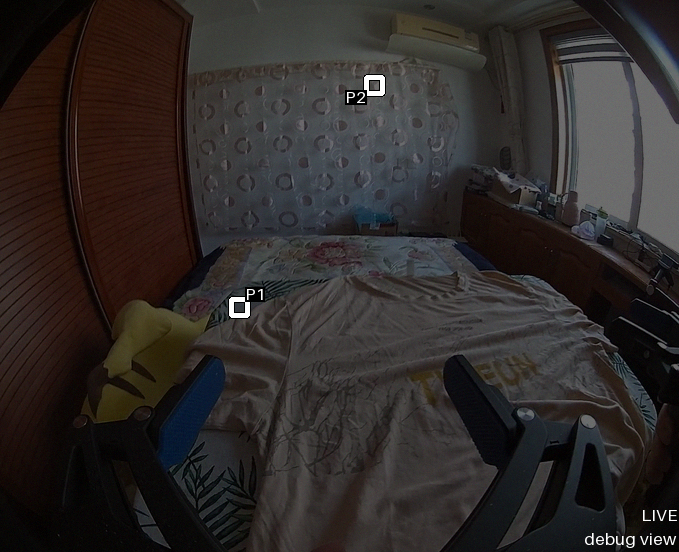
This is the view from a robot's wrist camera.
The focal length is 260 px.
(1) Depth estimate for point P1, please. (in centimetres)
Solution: 39.7 centimeters
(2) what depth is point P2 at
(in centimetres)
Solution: 154.6 centimeters
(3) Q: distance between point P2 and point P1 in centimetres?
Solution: 198.2 centimeters
